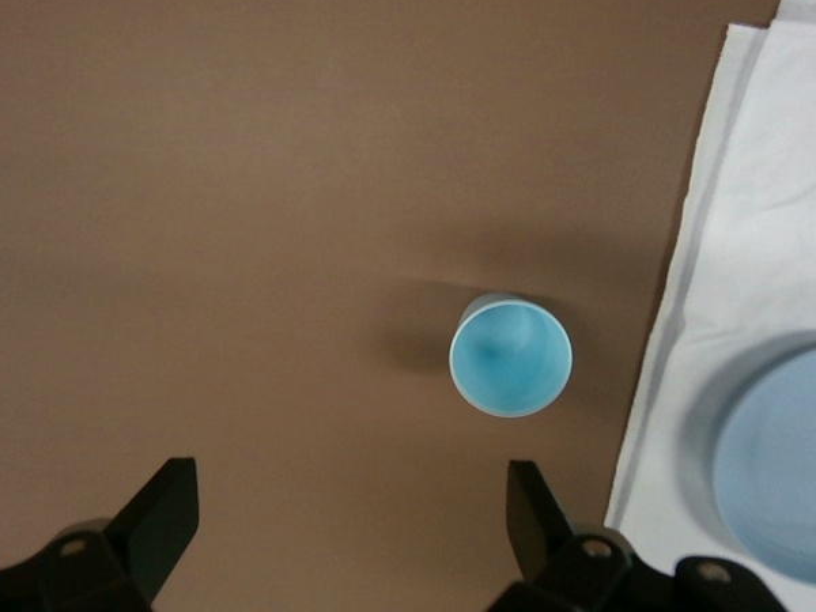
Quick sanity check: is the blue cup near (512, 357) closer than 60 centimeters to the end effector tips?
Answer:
yep
